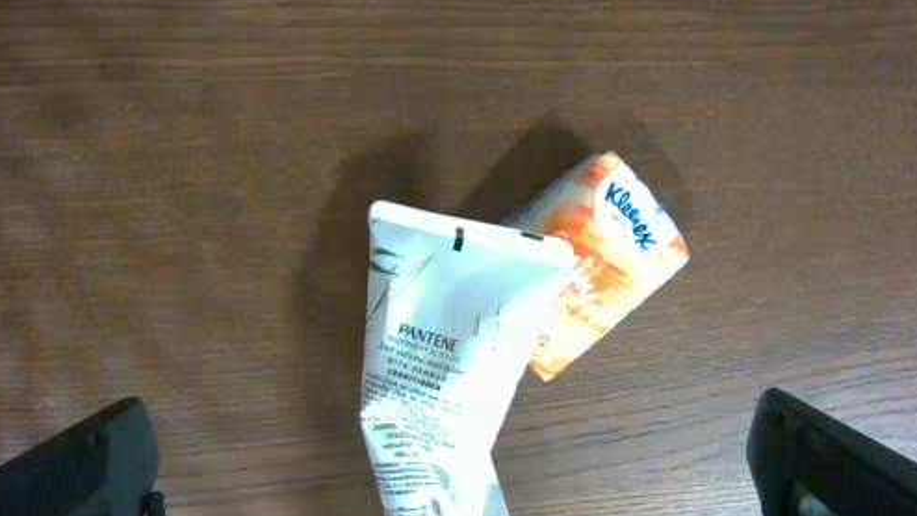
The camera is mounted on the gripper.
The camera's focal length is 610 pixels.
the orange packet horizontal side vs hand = Right.
